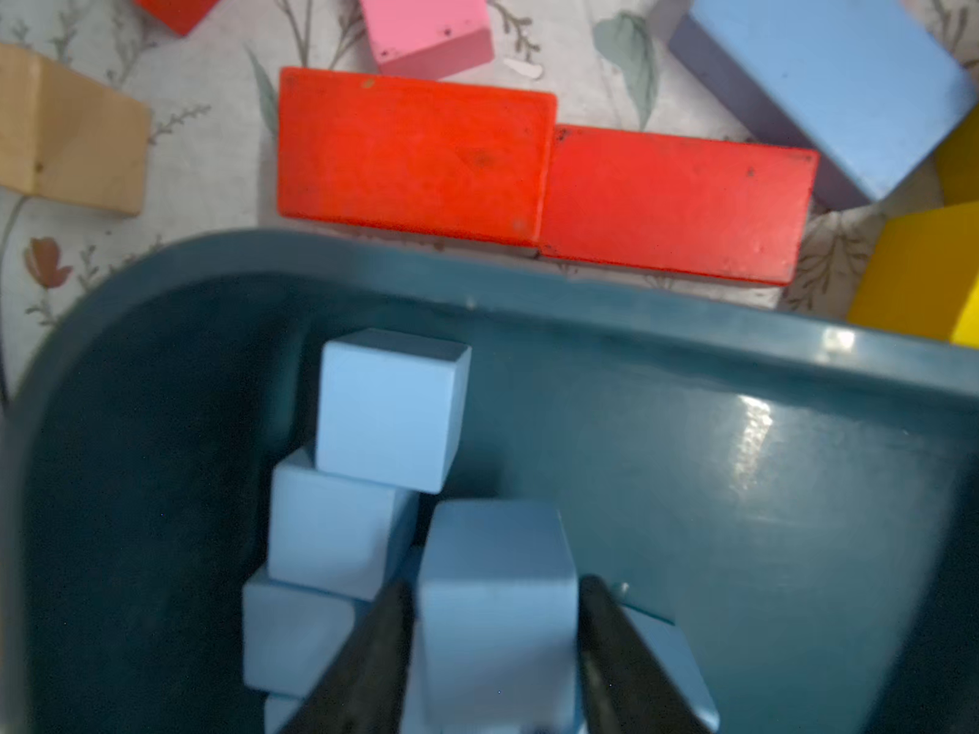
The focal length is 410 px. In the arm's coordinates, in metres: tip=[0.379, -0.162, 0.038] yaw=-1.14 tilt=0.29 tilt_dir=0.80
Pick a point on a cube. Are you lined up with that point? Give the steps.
Cube: pixel (343, 523)
Spot straight below the gripper: (514, 526)
Error right in the image ≈ -0.037 m
Error up in the image ≈ 0.017 m
Image right, in the arm's axes = (cos(yaw), sin(yaw)) = (cos(-1.14), sin(-1.14)) = (0.418, -0.909)
Image up, in the arm's axes = (-sin(yaw), cos(yaw)) = (0.909, 0.418)
Move = error right · image right + error up · image up = -0.037 · (0.418, -0.909) + 0.017 · (0.909, 0.418) = (0.000, 0.041) m
Goal = tip + move = (0.379, -0.162) + (0.000, 0.041) = (0.379, -0.121) m
Distance to move = √(0.000² + 0.041²) = 0.041 m
Lined up (within 0.02 m)? 0.041 ≥ 0.02, so no
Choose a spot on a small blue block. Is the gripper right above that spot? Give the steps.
Small blue block: pixel (298, 622)
Spot straight below the gripper: (514, 526)
Error right in the image ≈ -0.049 m
Error up in the image ≈ -0.007 m
Image right, in the arm's axes = (cos(yaw), sin(yaw)) = (cos(-1.14), sin(-1.14)) = (0.418, -0.909)
Image up, in the arm's axes = (-sin(yaw), cos(yaw)) = (0.909, 0.418)
Move = error right · image right + error up · image up = -0.049 · (0.418, -0.909) + (-0.007) · (0.909, 0.418) = (-0.027, 0.042) m
Goal = tip + move = (0.379, -0.162) + (-0.027, 0.042) = (0.352, -0.120) m
Distance to move = √((-0.027)² + 0.042²) = 0.050 m
Lined up (within 0.02 m)? 0.050 ≥ 0.02, so no
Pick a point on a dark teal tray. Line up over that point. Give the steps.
Dark teal tray: pixel (845, 495)
Spot straight below the gripper: (514, 526)
Error right in the image ≈ 0.090 m
Error up in the image ≈ 0.013 m
Image right, in the arm's axes = (cos(yaw), sin(yaw)) = (cos(-1.14), sin(-1.14)) = (0.418, -0.909)
Image up, in the arm's axes = (-sin(yaw), cos(yaw)) = (0.909, 0.418)
Move = error right · image right + error up · image up = 0.090 · (0.418, -0.909) + 0.013 · (0.909, 0.418) = (0.049, -0.076) m
Goal = tip + move = (0.379, -0.162) + (0.049, -0.076) = (0.428, -0.238) m
Distance to move = √(0.049² + (-0.076)²) = 0.090 m
Lined up before the move (within 0.02 m)? 0.090 ≥ 0.02, so no
